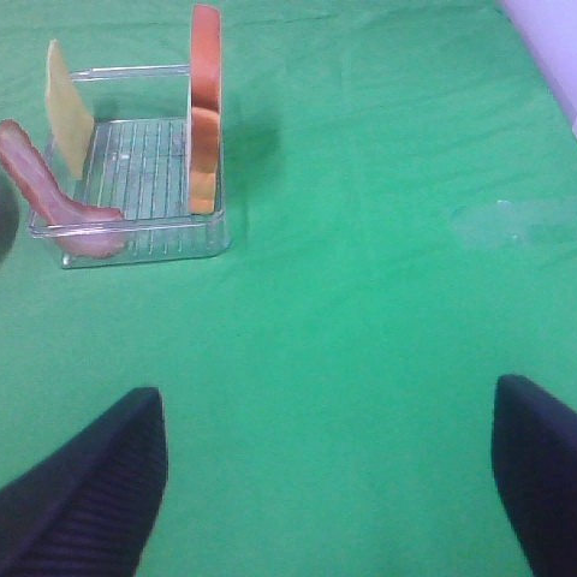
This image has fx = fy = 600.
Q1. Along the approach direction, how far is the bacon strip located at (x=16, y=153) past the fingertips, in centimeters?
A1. Looking down the gripper's axis, the fingertips are behind the bacon strip located at (x=16, y=153) by 30.5 centimeters.

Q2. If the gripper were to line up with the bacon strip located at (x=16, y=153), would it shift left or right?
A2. Measured against the claw, the bacon strip located at (x=16, y=153) lies left.

